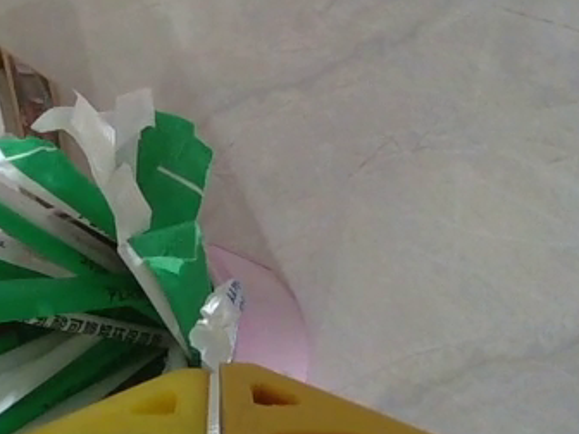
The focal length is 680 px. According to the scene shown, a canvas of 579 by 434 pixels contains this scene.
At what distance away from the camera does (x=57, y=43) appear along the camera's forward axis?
39.0cm

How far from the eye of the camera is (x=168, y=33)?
38.1cm

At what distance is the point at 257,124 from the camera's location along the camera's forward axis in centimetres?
36.5

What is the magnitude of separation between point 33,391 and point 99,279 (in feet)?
0.136

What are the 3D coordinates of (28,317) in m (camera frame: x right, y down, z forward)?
(-0.075, 0.029, 0.191)

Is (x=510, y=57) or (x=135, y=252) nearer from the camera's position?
(x=135, y=252)

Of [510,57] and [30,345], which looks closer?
[30,345]

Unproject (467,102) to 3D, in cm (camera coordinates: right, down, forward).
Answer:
(8.9, -5.8, 35.1)

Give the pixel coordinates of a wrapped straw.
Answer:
[212,316]

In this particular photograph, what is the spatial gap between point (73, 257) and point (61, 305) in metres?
0.015

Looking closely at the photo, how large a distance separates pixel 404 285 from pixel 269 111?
11.3cm

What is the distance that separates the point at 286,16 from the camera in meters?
0.371

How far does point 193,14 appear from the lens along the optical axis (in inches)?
14.96

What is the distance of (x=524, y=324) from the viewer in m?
0.333

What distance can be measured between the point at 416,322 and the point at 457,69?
0.129m

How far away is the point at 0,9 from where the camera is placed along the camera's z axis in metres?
0.400

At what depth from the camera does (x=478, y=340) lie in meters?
0.335

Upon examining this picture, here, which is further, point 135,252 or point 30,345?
point 30,345
